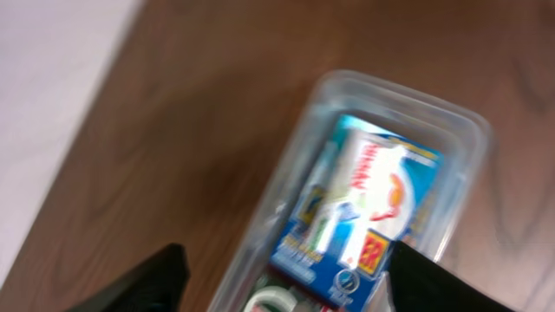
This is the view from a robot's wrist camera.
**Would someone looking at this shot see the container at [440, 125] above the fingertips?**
yes

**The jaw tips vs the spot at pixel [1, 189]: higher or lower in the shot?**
lower

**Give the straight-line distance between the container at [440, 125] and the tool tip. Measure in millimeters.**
206 millimetres

